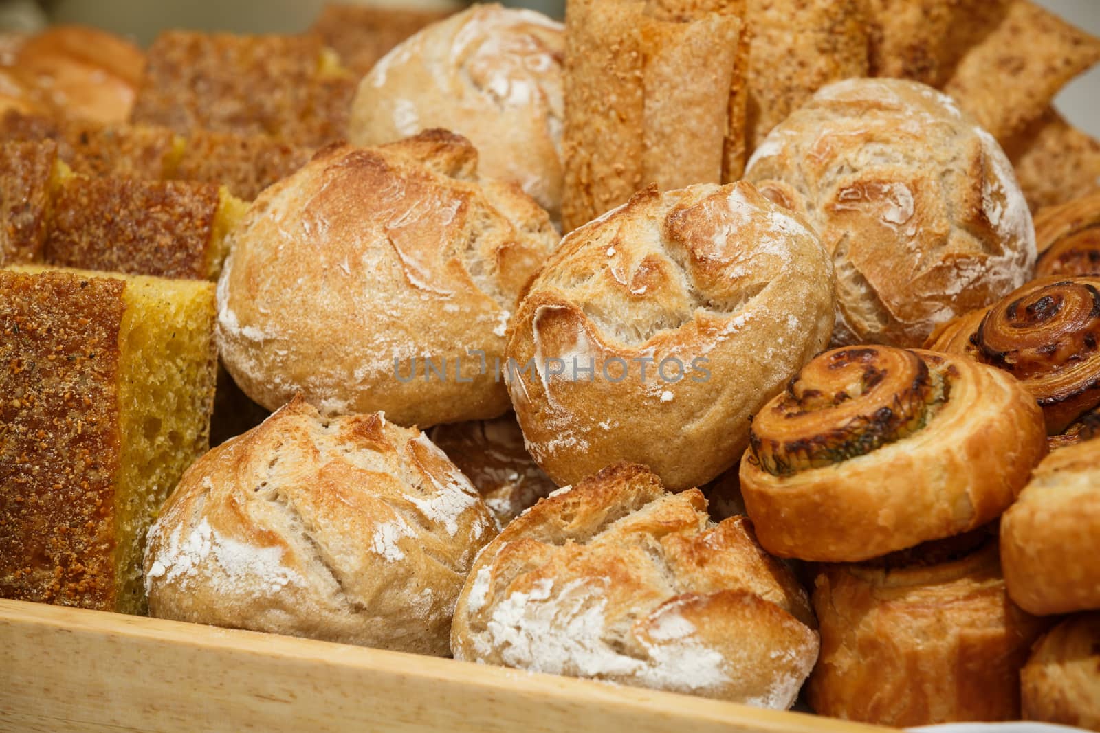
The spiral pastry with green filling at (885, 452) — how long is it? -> 3.1 inches
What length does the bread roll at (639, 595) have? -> 3.6 inches
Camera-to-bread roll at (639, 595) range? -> 15.1 inches
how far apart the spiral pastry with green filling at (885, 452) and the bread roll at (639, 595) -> 2.9 inches
